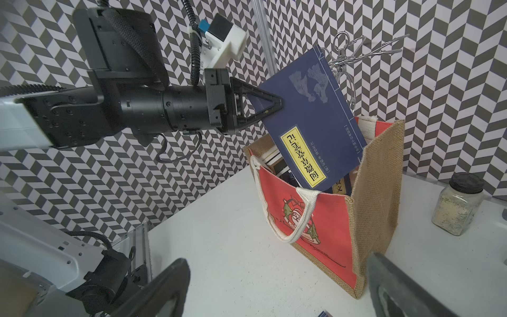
Look at the spice jar: is the navy book to its left or its right in the photo?

left

Which horizontal direction in the frame leads the handle to the spice jar?

right

Does the width of the navy book fall short of 0.3 m? Reply YES or NO.

YES

quick one: in the image, would the navy book go down or up to get to the spice jar?

down

Across the image, toward the spice jar, which way does the yellow label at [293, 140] need to go? Left or right?

right

the spot where the spice jar at [460, 199] is: what camera-relative move (left/right, up/down, forward/back) gets the canvas bag at [349, 228] there? I need it in metres.

right 0.242 m / up 0.018 m / forward 0.088 m

To get to the spice jar, does the yellow label need to travel up or down in the frame?

down

Please state whether the handle is down or up from the navy book in the image frame.

down

